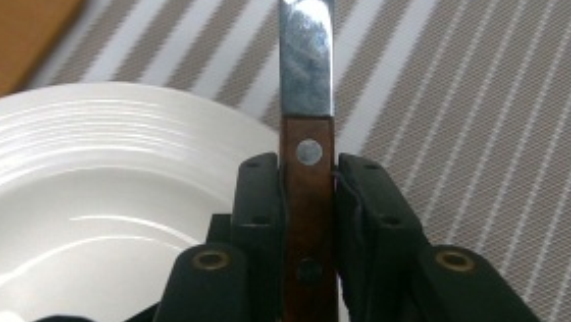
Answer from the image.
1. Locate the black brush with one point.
This image doesn't seem to have a black brush in it.
2. Quick check: how far is the surface at (419, 131) from the surface at (327, 21)?
11.7 cm
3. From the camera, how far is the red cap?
I can't tell, because I don't see any red cap.
4. Do you see a knife anywhere?
yes
5. Are the camera and the surface at (86, 72) separated by more than 40 cm?
no
